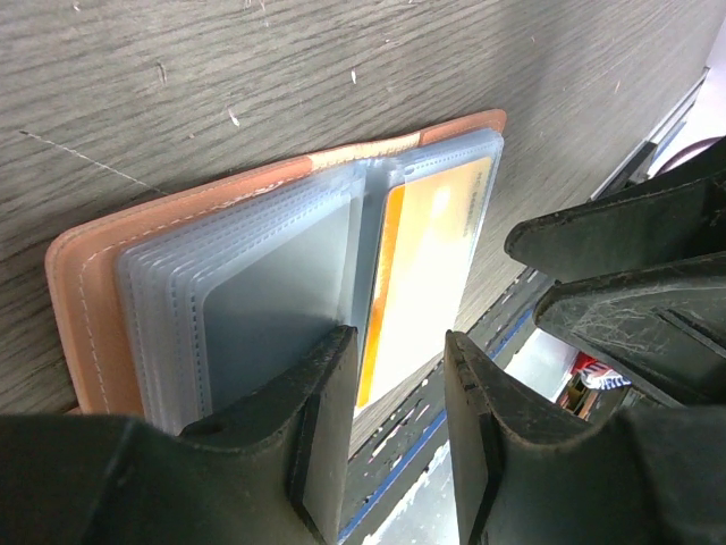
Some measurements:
- Compute the depth of pixel column 271, row 216 in camera coordinates.
- 4.1 inches
- I want to know how far pixel column 473, row 330 is from the camera.
- 11.4 inches
- Is pixel column 56, row 103 more remote from the camera than pixel column 415, row 80?
- Nope
